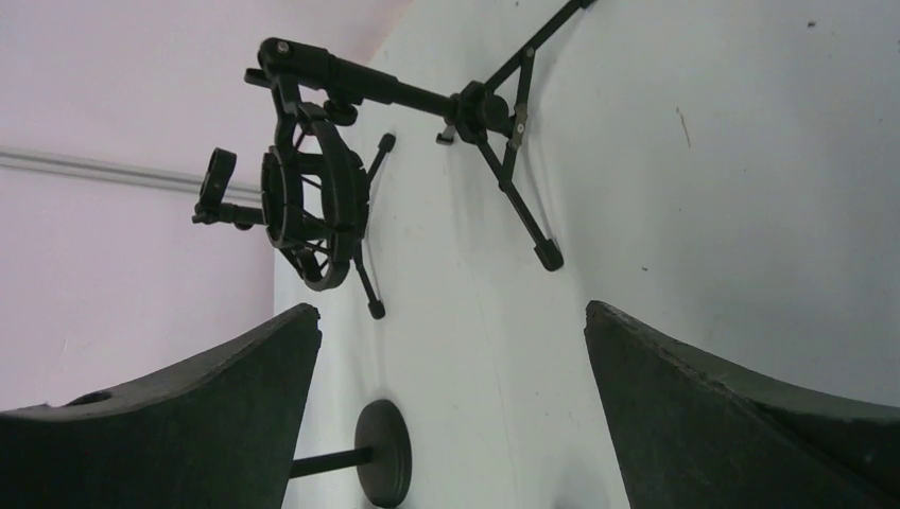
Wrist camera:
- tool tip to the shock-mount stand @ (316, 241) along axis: 7.1 cm
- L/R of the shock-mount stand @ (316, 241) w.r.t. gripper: left
